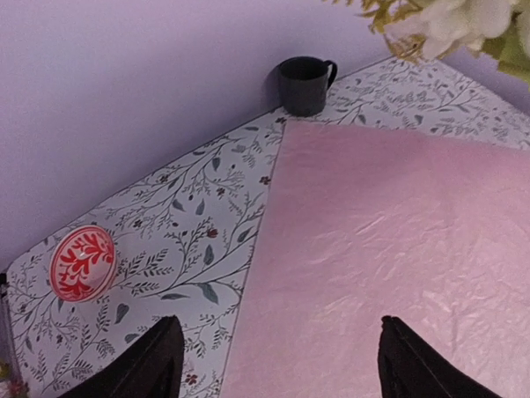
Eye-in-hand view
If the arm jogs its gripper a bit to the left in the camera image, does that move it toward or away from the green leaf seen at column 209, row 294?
toward
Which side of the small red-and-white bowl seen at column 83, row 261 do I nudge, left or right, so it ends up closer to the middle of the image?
left
